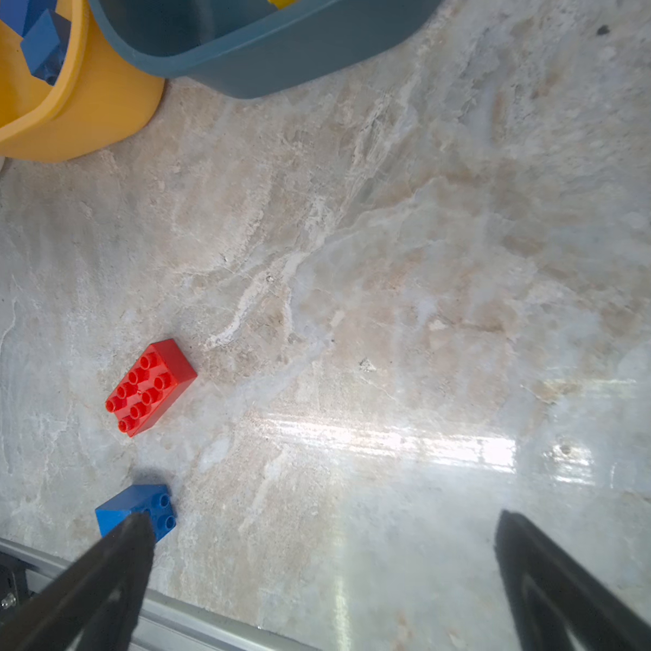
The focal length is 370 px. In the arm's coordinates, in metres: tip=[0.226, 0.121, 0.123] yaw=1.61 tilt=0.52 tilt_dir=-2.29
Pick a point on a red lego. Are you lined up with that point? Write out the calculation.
Red lego: pixel (162, 374)
Where the gripper would land: (401, 399)
Offset right in the image: about -0.149 m
Offset up in the image: about 0.005 m
Image right, in the arm's axes = (cos(yaw), sin(yaw)) = (cos(1.61), sin(1.61)) = (-0.039, 0.999)
Image up, in the arm's axes = (-sin(yaw), cos(yaw)) = (-0.999, -0.039)
Move = offset right * image right + offset up * image up = -0.149 * (-0.039, 0.999) + 0.005 * (-0.999, -0.039) = (0.001, -0.149) m
New position = tip + move = (0.226, 0.121) + (0.001, -0.149) = (0.227, -0.028) m
Length of the move = sqrt(0.001^2 + (-0.149)^2) = 0.149 m
Lined up (within 0.02 m)? 0.149 >= 0.02, so no
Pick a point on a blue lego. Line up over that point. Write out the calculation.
Blue lego: pixel (147, 498)
Where the gripper would land: (401, 399)
Offset right in the image: about -0.176 m
Offset up in the image: about -0.084 m
Image right, in the arm's axes = (cos(yaw), sin(yaw)) = (cos(1.61), sin(1.61)) = (-0.039, 0.999)
Image up, in the arm's axes = (-sin(yaw), cos(yaw)) = (-0.999, -0.039)
Move = offset right * image right + offset up * image up = -0.176 * (-0.039, 0.999) + (-0.084) * (-0.999, -0.039) = (0.091, -0.173) m
New position = tip + move = (0.226, 0.121) + (0.091, -0.173) = (0.317, -0.052) m
Length of the move = sqrt(0.091^2 + (-0.173)^2) = 0.195 m
Lined up already (within 0.02 m)? 0.195 >= 0.02, so no
